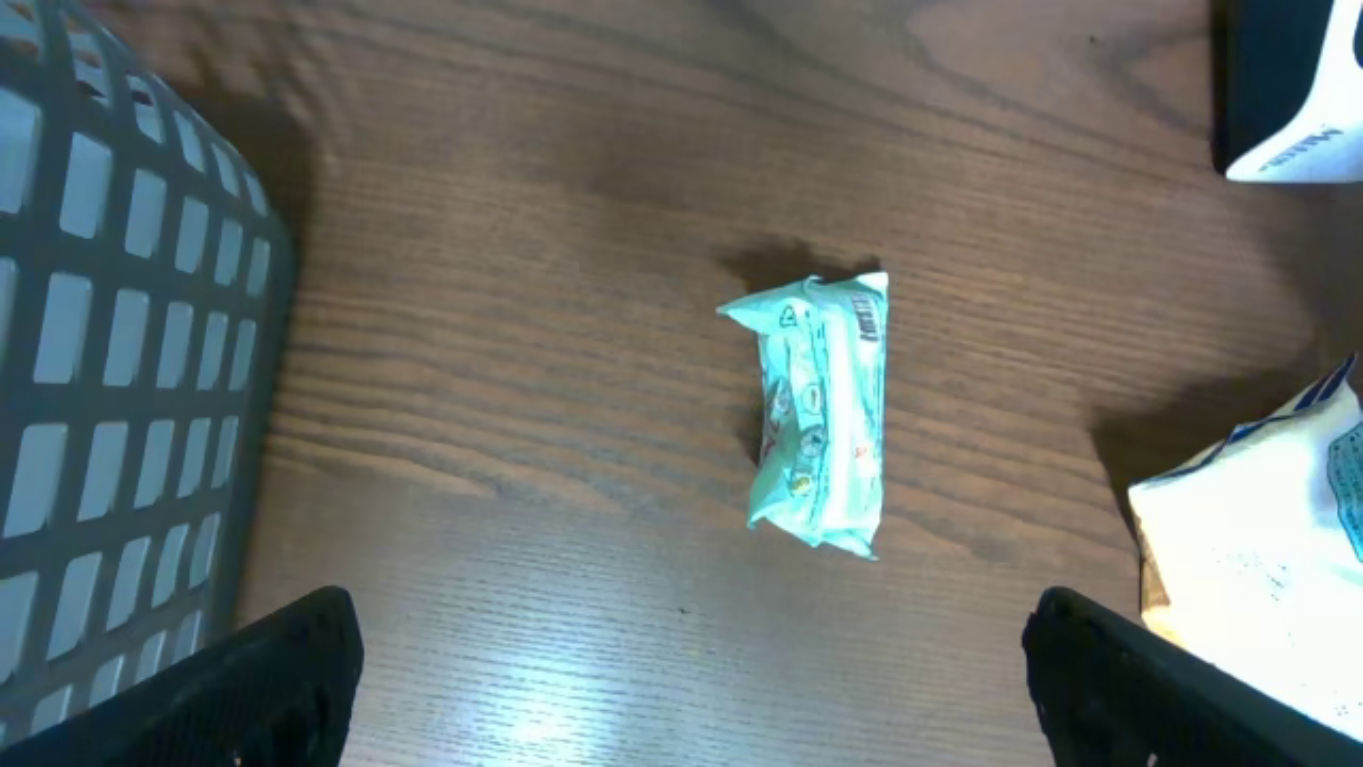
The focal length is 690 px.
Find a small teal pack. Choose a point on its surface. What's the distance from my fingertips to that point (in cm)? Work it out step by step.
Where the fingertips would meet: pixel (680, 629), depth ≈ 9.5 cm
Small teal pack: pixel (816, 320), depth ≈ 28.1 cm
Forward = object depth − fingertip depth = 28.1 − 9.5 = 18.6 cm
Right of the fingertips ≈ 5.3 cm
Down from the fingertips ≈ -6.0 cm
Straight-line distance = √(forward² + right² + down²) = √(18.6² + 5.3² + (-6.0)²) = 20.2 cm
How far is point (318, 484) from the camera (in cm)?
30.7
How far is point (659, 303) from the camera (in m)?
0.320
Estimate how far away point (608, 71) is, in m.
0.326
